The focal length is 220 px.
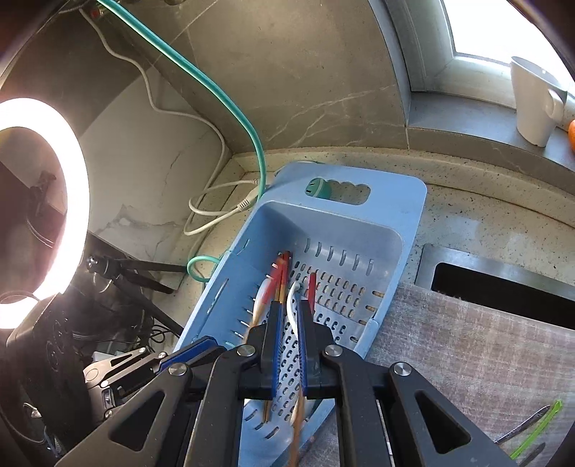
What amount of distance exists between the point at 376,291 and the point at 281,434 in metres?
0.200

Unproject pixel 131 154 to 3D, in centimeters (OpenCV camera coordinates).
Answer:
(-26.2, -15.8, 27.6)

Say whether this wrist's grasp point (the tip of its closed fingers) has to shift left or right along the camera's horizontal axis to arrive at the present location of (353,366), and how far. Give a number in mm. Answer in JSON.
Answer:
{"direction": "right", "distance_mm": 22}

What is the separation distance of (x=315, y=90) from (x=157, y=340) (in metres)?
0.503

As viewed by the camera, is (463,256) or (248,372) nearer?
(248,372)

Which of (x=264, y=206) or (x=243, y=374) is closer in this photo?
(x=243, y=374)

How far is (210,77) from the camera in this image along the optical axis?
0.252 metres

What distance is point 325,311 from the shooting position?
0.795 ft

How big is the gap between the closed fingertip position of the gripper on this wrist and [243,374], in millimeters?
62

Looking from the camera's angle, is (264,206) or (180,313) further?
(180,313)

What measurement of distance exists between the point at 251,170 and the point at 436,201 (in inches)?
14.21

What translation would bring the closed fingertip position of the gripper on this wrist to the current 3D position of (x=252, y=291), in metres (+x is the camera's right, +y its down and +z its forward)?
(-0.049, 0.018, 0.155)

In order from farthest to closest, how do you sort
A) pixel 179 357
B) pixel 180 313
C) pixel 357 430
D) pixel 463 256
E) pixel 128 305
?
pixel 128 305 > pixel 180 313 > pixel 463 256 > pixel 179 357 > pixel 357 430

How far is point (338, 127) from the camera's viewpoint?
27.0 cm

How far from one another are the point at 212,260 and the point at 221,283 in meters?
0.035

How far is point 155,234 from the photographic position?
35.2cm

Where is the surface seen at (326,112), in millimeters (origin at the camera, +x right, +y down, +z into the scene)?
(50, -184, 255)

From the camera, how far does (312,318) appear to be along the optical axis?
0.105 meters

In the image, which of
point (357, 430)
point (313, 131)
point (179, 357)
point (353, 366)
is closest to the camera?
point (357, 430)

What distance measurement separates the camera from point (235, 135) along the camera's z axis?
1.252 ft

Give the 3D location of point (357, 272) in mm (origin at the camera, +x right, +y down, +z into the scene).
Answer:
(79, 26, 246)

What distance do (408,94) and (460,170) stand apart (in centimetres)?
12.7

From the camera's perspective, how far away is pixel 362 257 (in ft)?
0.801

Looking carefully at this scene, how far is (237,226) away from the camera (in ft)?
1.308

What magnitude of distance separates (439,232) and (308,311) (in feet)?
0.708

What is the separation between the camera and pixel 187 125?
0.339 meters

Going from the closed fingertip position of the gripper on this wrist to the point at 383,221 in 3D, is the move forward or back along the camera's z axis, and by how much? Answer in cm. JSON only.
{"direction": "forward", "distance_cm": 5.0}
